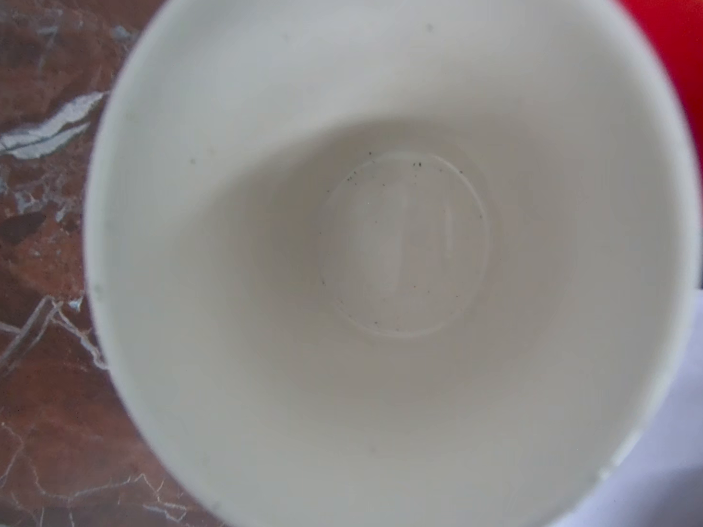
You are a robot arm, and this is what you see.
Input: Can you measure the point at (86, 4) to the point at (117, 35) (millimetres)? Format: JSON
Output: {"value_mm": 24}
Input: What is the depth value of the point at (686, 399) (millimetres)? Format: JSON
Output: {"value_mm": 182}
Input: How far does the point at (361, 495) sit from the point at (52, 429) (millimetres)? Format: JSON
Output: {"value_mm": 225}
